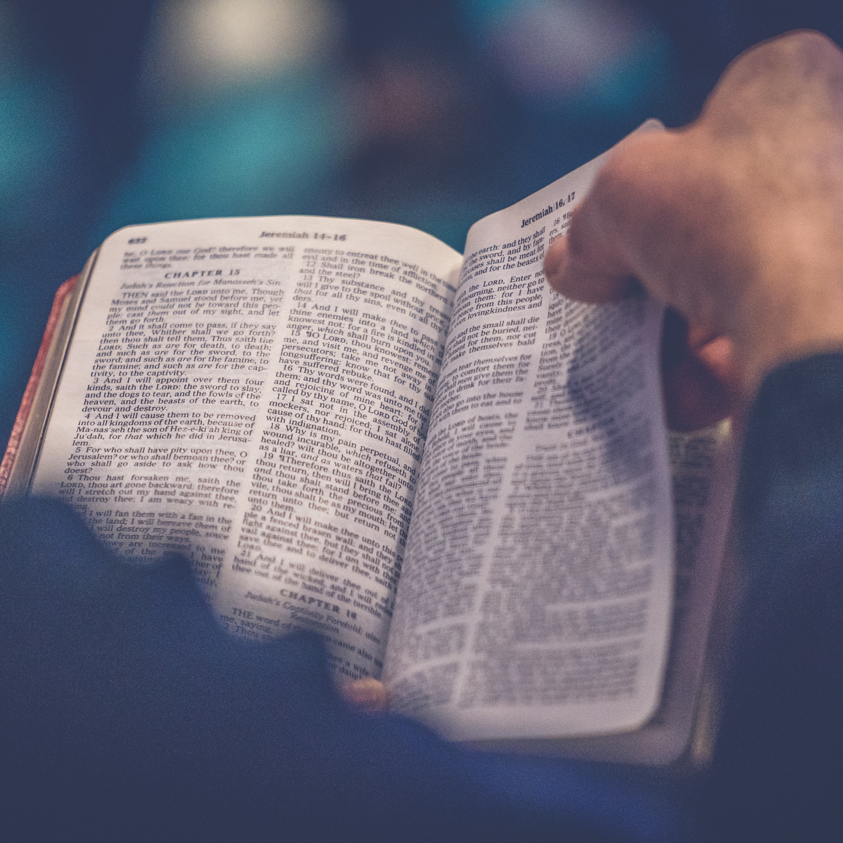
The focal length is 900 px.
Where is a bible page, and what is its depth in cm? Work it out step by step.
Pixel: (537, 503)
Endpoints: (527, 736), (552, 185)
Apparent span = √((552 - 527)² + (736 - 185)²) = 552 px
True span ≈ 13.7 cm
Depth = focal length · true span / apparent span = 900 · 13.7 / 552 = 22.3 cm
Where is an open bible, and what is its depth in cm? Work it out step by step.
Pixel: (399, 463)
Endpoints: (55, 301), (708, 609)
Apparent span = √((708 - 55)² + (609 - 301)²) = 722 px
True span ≈ 20.7 cm
Depth = focal length · true span / apparent span = 900 · 20.7 / 722 = 25.8 cm
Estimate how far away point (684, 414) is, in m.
0.224
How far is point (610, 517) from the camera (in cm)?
21.1
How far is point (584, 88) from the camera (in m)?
0.372
